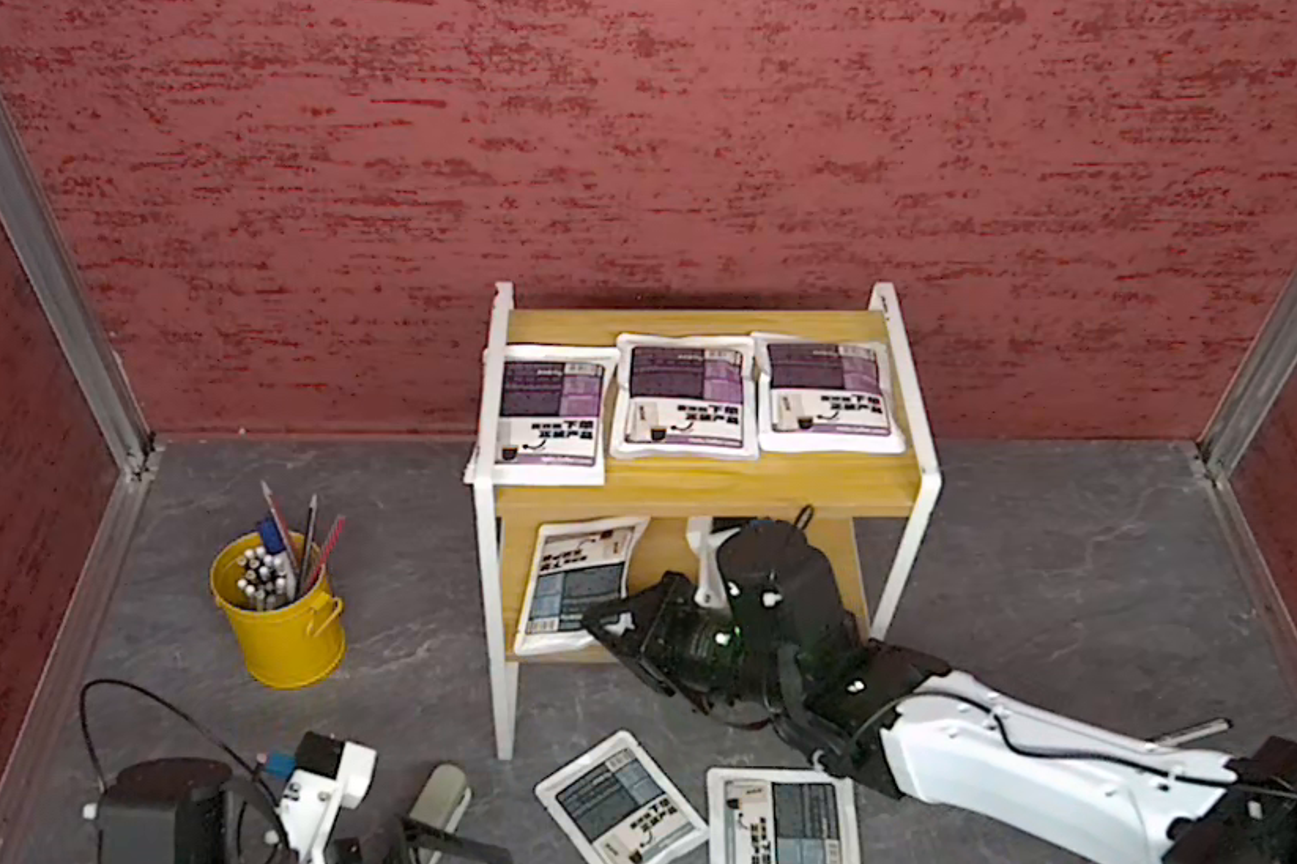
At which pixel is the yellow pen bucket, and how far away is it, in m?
(301, 642), 0.997 m
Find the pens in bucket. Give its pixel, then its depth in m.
(267, 573), 0.902 m
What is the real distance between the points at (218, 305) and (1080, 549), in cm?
90.0
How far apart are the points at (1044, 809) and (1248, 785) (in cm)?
9.2
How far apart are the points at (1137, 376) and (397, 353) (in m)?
0.776
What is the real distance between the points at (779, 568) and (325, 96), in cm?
60.1
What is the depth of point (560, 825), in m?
0.951
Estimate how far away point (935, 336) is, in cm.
116.7
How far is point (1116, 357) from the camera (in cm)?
118.9
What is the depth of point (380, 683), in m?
1.044
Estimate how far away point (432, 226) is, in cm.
106.0
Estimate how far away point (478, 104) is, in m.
0.964
